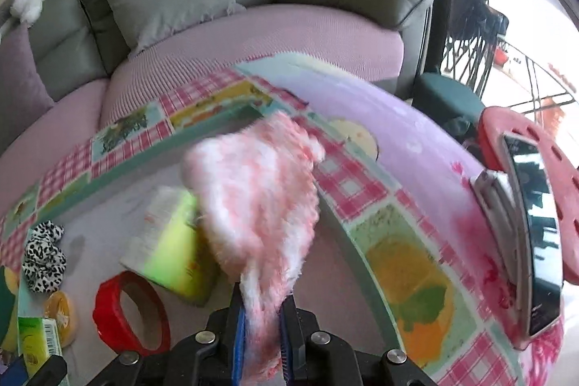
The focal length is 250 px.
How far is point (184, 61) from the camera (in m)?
0.413
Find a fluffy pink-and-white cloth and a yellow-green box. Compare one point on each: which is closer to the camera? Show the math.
Fluffy pink-and-white cloth: at (259, 206), depth: about 12.9 cm
Yellow-green box: at (174, 247), depth: about 10.8 cm
Depths: 10.8 < 12.9
Closer: yellow-green box
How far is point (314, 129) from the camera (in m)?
0.213
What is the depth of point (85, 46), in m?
0.560
